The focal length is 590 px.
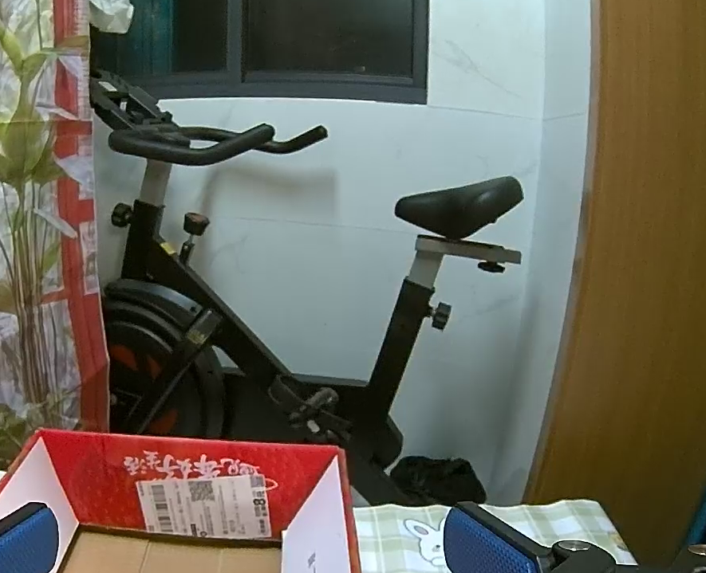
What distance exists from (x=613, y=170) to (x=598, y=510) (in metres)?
0.435

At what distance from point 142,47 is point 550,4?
44.10 inches

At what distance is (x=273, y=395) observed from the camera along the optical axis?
104.3 cm

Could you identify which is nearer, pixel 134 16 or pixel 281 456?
pixel 281 456

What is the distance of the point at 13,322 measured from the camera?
892 mm

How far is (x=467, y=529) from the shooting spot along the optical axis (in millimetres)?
113

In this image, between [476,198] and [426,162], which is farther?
[426,162]

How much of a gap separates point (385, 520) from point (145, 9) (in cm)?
156.4

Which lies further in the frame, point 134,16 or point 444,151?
point 134,16

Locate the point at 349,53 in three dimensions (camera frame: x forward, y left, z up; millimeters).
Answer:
(1464, -8, 603)

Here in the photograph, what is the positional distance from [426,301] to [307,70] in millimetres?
732

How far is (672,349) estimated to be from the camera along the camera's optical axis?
75.6cm

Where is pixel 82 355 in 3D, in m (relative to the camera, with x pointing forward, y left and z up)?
(1.090, 0.533, -0.129)

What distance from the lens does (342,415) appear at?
4.014ft

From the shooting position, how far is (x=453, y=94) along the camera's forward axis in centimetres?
132.2

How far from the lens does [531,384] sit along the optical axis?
1184 millimetres

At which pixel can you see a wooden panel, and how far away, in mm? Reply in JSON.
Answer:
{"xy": [677, 169], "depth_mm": 702}

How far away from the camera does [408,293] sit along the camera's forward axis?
1149mm
